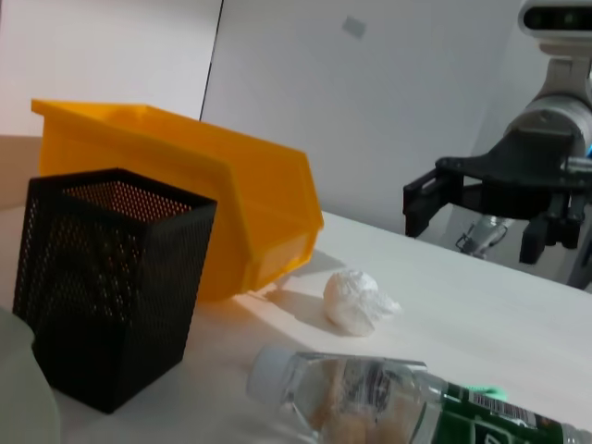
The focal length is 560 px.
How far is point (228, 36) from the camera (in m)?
0.83
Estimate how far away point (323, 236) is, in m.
0.68
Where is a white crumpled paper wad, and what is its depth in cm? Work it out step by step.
Position in the image: (357, 301)
Opposite edges: (329, 277), (376, 324)
Size in pixels = sqrt((376 - 329)**2 + (324 - 277)**2) = 66 px
Real size ~ 5.3 cm
Distance = focal length * real size / size in pixels = 560 * 5.3 / 66 = 45.0 cm
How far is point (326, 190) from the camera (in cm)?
83.2
